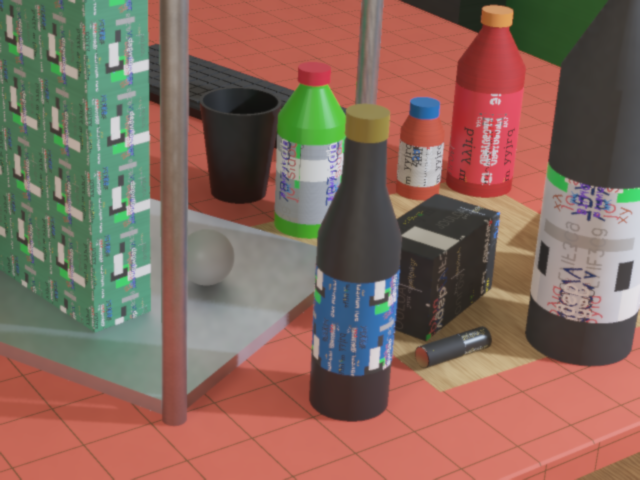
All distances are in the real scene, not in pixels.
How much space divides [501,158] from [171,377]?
1.710ft

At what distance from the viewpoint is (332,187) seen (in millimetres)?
1223

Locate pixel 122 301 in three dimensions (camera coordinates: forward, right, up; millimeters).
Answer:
(1046, -157, -49)

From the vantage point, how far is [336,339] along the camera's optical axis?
93.8cm

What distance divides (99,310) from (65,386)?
2.82 inches

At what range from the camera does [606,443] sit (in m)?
0.967

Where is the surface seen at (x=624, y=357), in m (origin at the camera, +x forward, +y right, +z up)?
(1.064, 0.246, -0.095)

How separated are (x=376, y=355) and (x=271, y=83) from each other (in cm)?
69.1

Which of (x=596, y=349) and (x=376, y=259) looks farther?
(x=596, y=349)

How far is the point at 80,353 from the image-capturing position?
3.311 feet

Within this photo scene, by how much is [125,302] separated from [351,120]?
27.4 cm

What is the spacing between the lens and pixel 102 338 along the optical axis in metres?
1.031

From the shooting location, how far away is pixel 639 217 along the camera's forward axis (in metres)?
1.001

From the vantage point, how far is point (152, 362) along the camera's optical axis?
39.46 inches

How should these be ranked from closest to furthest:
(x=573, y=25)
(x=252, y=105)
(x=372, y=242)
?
(x=372, y=242)
(x=252, y=105)
(x=573, y=25)

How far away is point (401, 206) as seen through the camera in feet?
4.308

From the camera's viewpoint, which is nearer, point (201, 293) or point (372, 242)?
point (372, 242)
